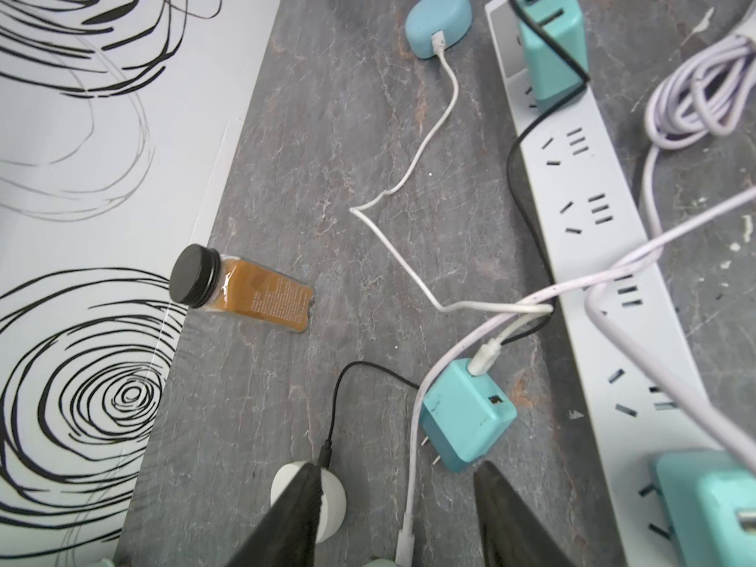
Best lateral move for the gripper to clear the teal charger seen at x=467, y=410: left.
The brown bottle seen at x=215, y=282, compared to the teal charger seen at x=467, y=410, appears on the left side in the image.
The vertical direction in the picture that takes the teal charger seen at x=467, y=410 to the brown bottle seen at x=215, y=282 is up.
